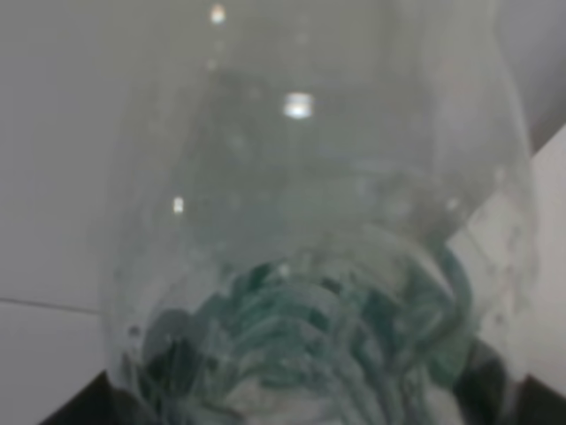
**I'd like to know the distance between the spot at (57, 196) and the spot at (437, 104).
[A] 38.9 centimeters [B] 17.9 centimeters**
[B]

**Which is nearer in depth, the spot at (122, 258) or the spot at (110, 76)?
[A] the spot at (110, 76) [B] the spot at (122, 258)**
[A]

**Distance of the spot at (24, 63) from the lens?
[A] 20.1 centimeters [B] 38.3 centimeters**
[A]

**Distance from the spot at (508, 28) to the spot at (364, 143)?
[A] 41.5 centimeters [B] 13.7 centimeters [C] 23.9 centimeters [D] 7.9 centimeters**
[D]

